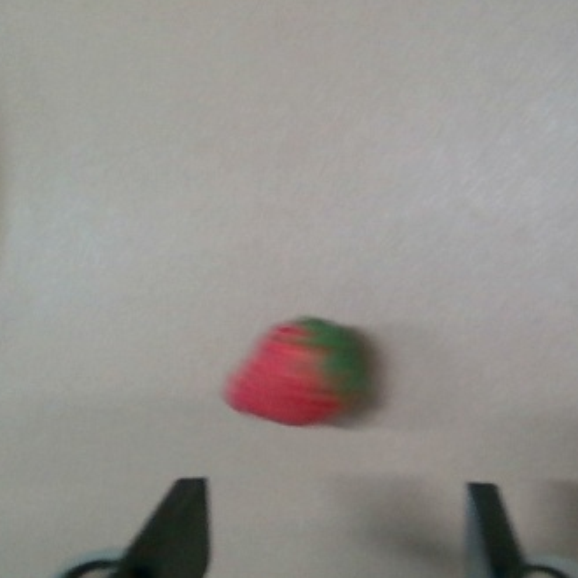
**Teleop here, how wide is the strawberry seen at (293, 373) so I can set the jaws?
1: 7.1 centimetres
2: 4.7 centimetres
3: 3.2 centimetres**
3

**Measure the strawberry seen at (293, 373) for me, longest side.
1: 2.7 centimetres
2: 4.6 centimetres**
2

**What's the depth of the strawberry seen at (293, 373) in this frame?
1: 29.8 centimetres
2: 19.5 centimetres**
2

